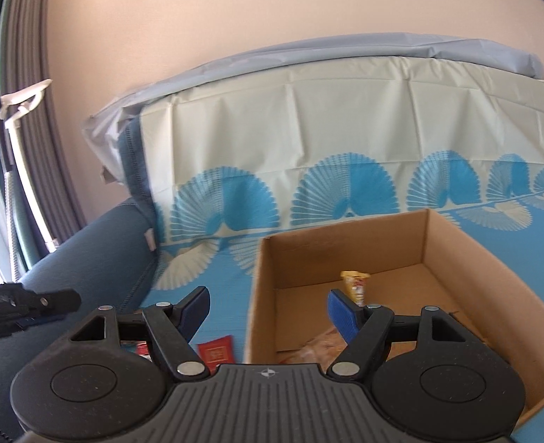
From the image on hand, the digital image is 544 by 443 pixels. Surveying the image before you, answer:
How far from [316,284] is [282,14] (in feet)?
2.574

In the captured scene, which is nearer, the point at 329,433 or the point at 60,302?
the point at 329,433

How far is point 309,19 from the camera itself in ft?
2.091

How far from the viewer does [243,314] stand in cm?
42.8

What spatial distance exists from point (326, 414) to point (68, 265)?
0.487 meters

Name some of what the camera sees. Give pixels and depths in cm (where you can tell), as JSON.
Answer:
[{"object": "open cardboard box", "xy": [444, 255], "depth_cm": 33.9}, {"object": "yellow snack wrapper", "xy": [356, 282], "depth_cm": 33.9}, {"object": "red packet", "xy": [216, 352], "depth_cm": 34.1}, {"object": "clear packet", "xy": [317, 345]}]

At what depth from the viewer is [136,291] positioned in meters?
0.496

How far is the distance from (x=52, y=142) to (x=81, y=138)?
0.471 ft

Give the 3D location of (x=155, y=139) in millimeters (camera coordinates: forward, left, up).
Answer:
(614, 302, 217)

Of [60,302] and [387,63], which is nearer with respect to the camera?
[60,302]

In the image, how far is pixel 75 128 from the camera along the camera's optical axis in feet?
2.501

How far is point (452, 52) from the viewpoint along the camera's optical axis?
54.5 cm

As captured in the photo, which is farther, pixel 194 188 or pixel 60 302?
pixel 194 188

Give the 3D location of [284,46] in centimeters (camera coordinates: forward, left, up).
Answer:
(64.1, -3.6, 50.8)

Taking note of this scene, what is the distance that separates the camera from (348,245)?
1.295ft

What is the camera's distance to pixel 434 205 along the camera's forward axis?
60.7 cm

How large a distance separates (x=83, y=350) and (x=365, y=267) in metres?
0.415

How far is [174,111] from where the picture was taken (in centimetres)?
60.5
